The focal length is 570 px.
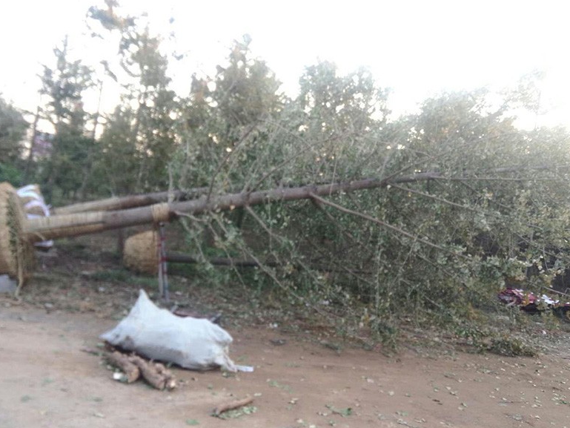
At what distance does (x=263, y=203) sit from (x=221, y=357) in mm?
2616

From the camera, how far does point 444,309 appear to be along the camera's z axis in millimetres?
6545

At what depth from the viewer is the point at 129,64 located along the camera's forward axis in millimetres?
9301

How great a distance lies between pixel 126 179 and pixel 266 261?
138 inches

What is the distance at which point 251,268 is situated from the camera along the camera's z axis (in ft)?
26.4

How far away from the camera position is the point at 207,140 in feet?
27.3

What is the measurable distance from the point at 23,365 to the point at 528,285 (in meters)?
5.00

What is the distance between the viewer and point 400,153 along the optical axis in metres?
6.82

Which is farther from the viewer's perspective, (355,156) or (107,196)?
(107,196)

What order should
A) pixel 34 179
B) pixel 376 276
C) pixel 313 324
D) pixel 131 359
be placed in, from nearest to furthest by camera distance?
pixel 131 359
pixel 376 276
pixel 313 324
pixel 34 179

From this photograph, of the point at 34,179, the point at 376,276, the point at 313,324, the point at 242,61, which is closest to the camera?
the point at 376,276

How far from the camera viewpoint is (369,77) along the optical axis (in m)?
8.00

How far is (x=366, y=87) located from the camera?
7.96 meters

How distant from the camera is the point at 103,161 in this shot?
32.3 ft

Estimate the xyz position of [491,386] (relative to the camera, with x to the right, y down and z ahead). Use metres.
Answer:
(2.32, 1.93, 6.36)

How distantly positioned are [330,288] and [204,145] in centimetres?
299

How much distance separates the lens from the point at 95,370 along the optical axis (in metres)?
4.80

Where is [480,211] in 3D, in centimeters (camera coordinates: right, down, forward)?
(210, -3, 609)

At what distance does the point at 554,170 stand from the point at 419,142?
1.57m

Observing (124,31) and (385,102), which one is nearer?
(385,102)

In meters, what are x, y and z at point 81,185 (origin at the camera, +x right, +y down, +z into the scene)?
(-3.95, -0.56, 11.10)

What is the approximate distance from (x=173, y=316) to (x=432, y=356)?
3.53 m
